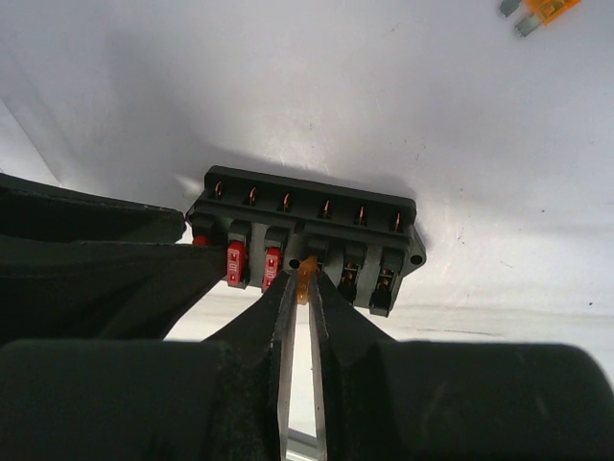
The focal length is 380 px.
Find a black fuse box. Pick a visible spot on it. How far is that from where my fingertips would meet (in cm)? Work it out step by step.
Where the fingertips would meet: pixel (295, 278), depth ≈ 14.9 cm
Black fuse box: pixel (361, 235), depth ≈ 15.2 cm
Forward = object depth - fingertip depth = 15.2 - 14.9 = 0.3 cm
Right of the fingertips ≈ 2.6 cm
Down from the fingertips ≈ -1.7 cm
Distance = sqrt(forward^2 + right^2 + down^2) = sqrt(0.3^2 + 2.6^2 + (-1.7)^2) = 3.1 cm
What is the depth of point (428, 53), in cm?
13.7
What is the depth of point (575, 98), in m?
0.14
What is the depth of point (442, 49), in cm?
13.5
